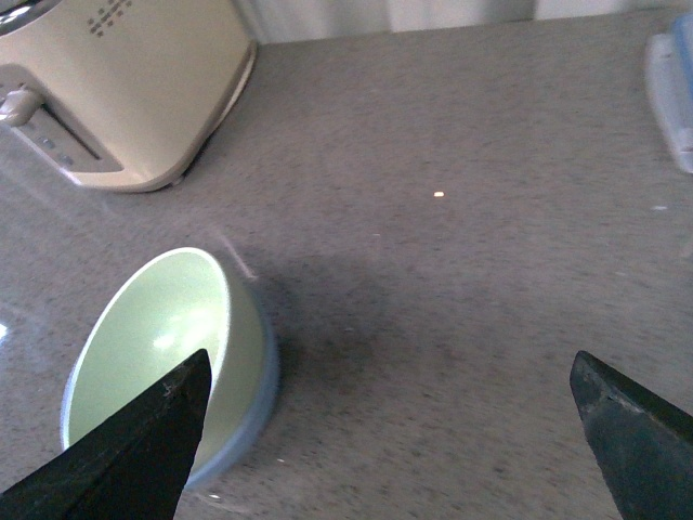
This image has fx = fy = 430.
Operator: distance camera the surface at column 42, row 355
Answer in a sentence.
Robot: Seen from the camera, the surface at column 42, row 355 lies at a depth of 35.6 cm.
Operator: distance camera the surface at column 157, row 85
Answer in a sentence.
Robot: Seen from the camera, the surface at column 157, row 85 lies at a depth of 37.6 cm.
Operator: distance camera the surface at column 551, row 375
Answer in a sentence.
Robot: Seen from the camera, the surface at column 551, row 375 lies at a depth of 24.1 cm.
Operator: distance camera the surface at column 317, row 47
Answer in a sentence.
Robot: Seen from the camera, the surface at column 317, row 47 lies at a depth of 49.3 cm.
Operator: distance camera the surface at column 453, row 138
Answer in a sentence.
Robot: Seen from the camera, the surface at column 453, row 138 lies at a depth of 36.1 cm.
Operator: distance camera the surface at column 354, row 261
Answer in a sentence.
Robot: Seen from the camera, the surface at column 354, row 261 lies at a depth of 32.1 cm.
